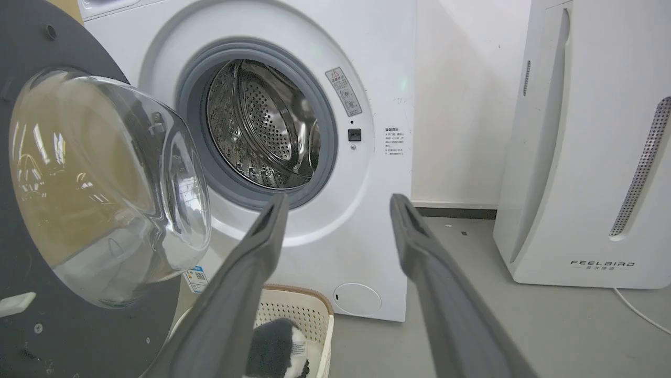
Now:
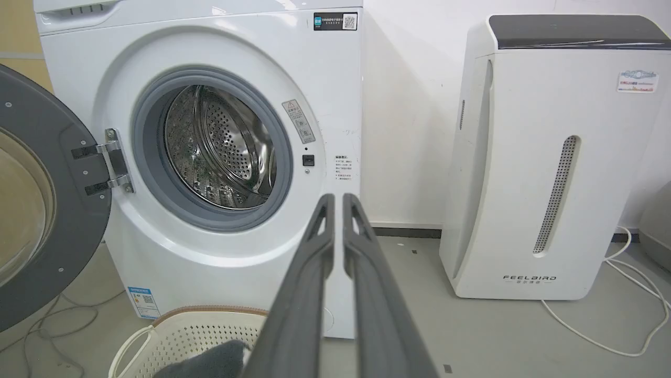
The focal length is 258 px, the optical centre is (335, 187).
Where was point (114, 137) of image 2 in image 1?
[160, 120]
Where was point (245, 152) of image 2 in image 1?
[284, 132]
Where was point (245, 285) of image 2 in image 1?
[291, 265]
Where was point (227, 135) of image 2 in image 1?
[266, 115]
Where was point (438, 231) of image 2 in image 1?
[492, 211]
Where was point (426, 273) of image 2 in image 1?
[478, 256]
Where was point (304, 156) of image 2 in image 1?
[349, 131]
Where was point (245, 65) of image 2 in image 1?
[285, 32]
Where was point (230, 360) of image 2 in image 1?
[279, 338]
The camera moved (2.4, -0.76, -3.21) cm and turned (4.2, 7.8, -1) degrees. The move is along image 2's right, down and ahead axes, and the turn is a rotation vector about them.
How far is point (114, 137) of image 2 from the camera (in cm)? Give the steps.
Match in image 1: (160, 120)
Lens distortion: small
With the camera's turn undone = (160, 120) rotated by (-4.2, -7.8, 1) degrees = (108, 130)
Shift in y = 130 - 137 = -7 px, too small to triangulate
Depth ≈ 51.4 cm
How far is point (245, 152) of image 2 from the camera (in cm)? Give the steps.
Match in image 1: (284, 132)
Lens distortion: small
With the camera's turn undone = (284, 132) rotated by (-4.2, -7.8, 1) degrees = (248, 149)
Shift in x = 248 - 245 = 3 px, too small to triangulate
Depth ≈ 89.3 cm
